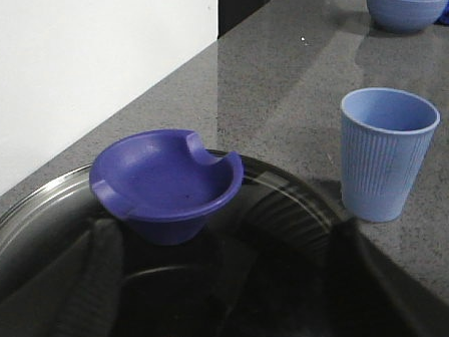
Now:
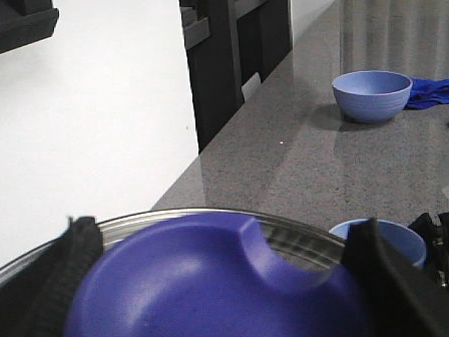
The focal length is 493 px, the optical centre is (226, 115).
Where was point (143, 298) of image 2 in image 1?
moved
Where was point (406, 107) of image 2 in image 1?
[438, 22]
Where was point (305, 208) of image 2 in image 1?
[316, 96]
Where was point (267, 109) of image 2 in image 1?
[293, 8]
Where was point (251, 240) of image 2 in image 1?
moved
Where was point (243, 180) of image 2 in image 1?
[258, 65]
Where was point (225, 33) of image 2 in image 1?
out of view
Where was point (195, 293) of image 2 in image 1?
moved
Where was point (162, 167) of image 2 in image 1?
[179, 41]
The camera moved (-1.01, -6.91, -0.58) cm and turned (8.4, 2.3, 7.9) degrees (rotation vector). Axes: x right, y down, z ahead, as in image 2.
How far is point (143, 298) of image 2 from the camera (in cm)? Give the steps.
Same point in image 1: it moved, so can't triangulate
Depth ~ 10.5 cm
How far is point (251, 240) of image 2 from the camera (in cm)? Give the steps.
Same point in image 1: it moved, so can't triangulate
Depth ~ 11.5 cm
